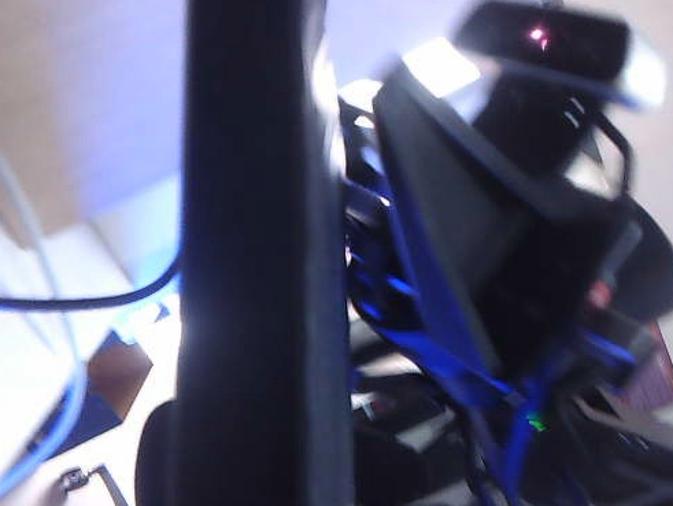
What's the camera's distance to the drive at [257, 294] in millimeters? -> 59 mm
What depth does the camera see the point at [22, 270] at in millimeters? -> 448 mm
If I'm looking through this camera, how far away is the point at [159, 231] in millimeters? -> 612 mm
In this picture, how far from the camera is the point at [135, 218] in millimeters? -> 605 mm
